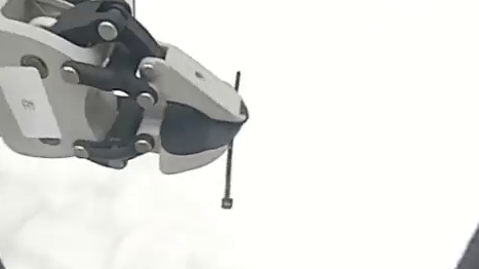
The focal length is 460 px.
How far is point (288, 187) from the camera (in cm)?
39.5
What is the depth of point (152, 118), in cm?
21.6
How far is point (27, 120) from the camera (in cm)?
21.3
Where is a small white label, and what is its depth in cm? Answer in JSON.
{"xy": [20, 83], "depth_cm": 19.9}
